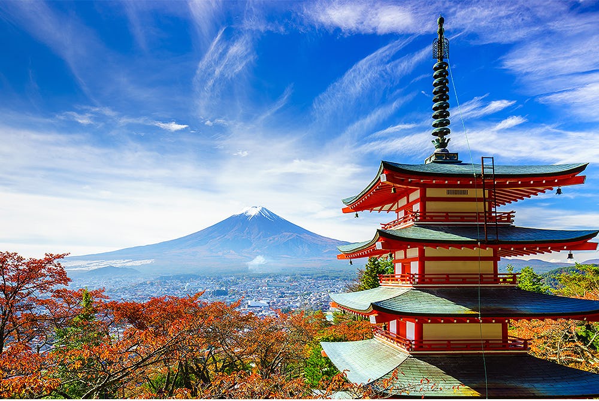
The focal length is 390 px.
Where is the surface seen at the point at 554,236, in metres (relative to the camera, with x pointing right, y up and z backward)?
(5.65, -0.80, -8.55)

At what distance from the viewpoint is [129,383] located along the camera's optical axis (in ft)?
42.8

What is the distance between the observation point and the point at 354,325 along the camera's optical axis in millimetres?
21375

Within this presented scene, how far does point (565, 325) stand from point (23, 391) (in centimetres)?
1971

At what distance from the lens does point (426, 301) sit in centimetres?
844

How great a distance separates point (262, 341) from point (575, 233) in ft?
42.6

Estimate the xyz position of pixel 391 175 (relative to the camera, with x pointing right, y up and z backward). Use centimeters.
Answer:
(202, 56, -848)

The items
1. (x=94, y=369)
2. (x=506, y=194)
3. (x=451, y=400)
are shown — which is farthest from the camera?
(x=506, y=194)

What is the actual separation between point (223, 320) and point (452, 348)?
10.3m

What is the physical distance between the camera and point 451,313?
793 centimetres

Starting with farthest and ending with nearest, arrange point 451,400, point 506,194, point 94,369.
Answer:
point 506,194 > point 94,369 > point 451,400

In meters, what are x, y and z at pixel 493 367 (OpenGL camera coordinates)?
(4.18, -3.60, -8.30)

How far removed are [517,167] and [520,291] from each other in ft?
9.83

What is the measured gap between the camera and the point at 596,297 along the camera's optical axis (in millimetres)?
19812

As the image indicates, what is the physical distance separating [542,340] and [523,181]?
526 inches

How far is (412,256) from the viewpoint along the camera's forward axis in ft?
31.7

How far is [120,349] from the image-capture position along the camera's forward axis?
358 inches

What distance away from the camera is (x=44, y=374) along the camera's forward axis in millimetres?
8328

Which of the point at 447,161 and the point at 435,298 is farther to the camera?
the point at 447,161

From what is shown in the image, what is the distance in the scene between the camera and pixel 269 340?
685 inches

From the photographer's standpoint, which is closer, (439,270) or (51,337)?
(439,270)

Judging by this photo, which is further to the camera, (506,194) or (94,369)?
(506,194)

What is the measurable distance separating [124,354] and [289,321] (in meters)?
11.5
